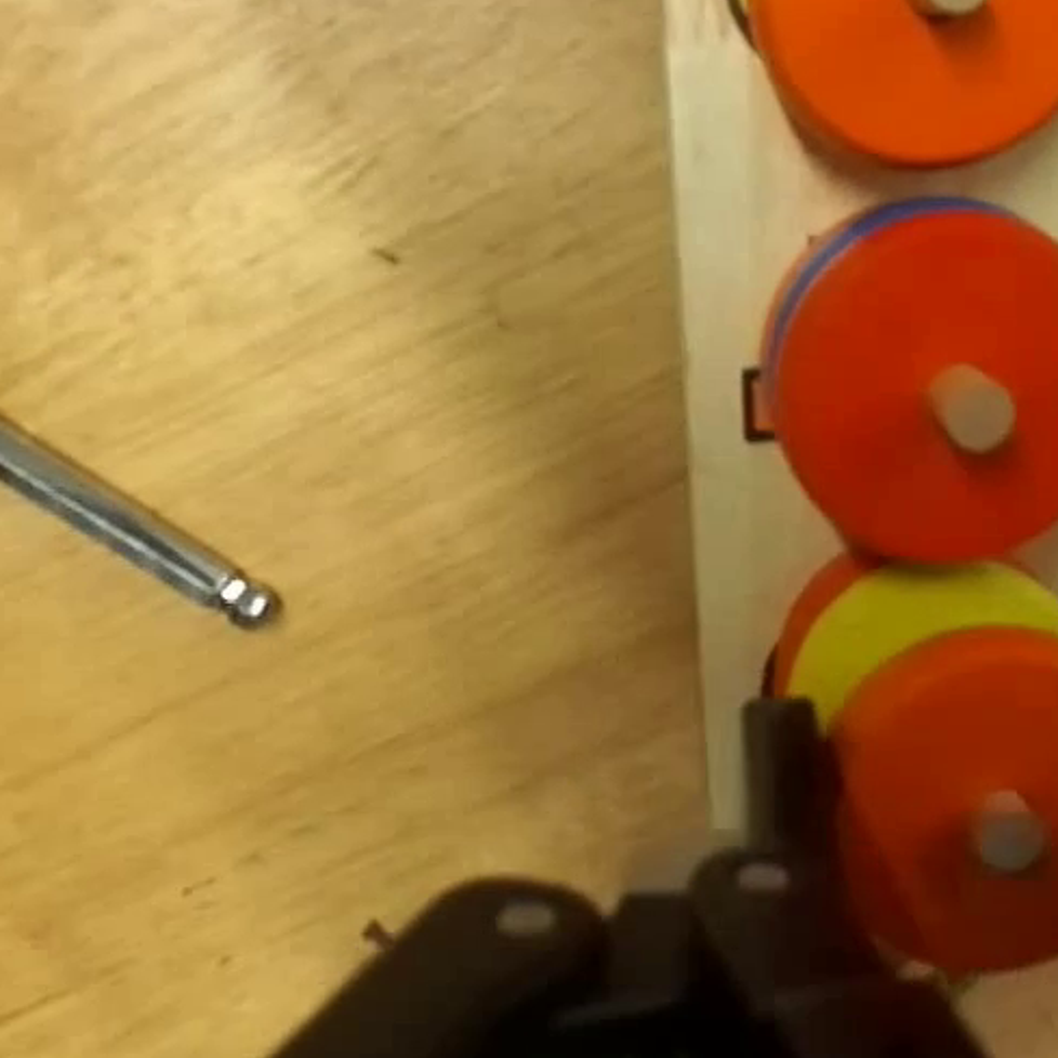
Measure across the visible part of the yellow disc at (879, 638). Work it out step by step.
True size ≈ 3.0 cm
Edge pixels: (790, 668), (1043, 586)
Apparent size = √((1043 − 790)² + (668 − 586)²) = 266 px
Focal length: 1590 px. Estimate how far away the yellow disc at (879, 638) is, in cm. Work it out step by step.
Depth = focal length × true size / apparent size = 1590 × 3.0 / 266 = 17.9 cm
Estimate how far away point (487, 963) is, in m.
0.112
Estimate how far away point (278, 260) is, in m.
0.205
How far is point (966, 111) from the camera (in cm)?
16.4
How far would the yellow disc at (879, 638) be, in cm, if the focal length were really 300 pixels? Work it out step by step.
Depth = focal length × true size / apparent size = 300 × 3.0 / 266 = 3.4 cm
